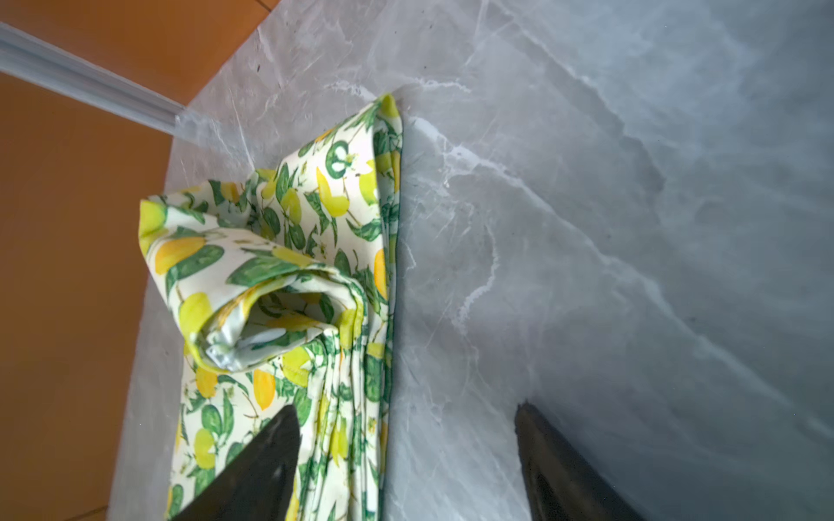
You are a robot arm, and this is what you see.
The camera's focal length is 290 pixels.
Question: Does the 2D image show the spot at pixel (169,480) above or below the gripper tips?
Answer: below

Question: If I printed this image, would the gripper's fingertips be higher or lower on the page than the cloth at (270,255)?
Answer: lower

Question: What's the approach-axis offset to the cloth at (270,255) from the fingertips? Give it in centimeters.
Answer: around 4 cm

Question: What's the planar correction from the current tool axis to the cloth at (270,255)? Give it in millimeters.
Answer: 57 mm left / 34 mm up

